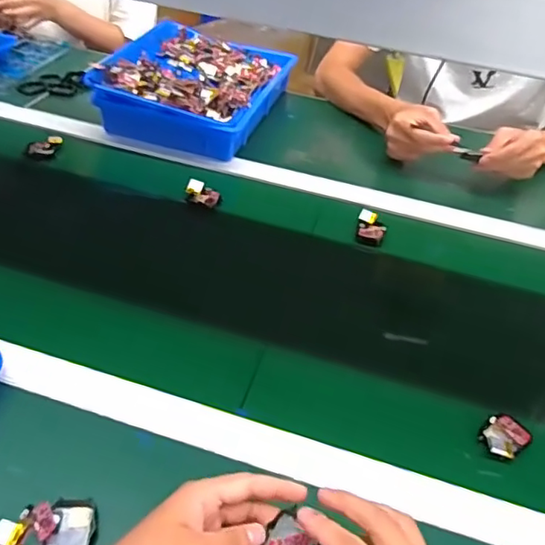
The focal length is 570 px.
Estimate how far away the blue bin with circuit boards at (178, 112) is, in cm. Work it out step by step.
Edges: (95, 65), (268, 113)
True span ~ 31.6 cm
Span in the image = sqrt((268 - 95)**2 + (113 - 65)**2) = 180 px
Distance = focal length * true span / span in the image = 570 * 31.6 / 180 = 100.1 cm
